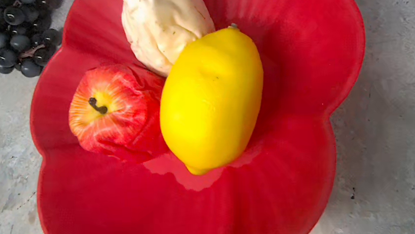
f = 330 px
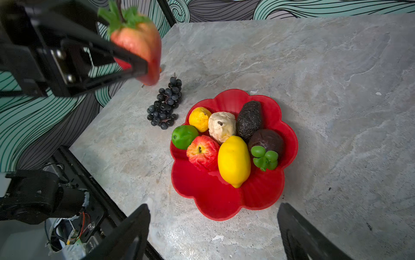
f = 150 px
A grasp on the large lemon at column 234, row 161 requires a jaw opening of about 2.3 in.
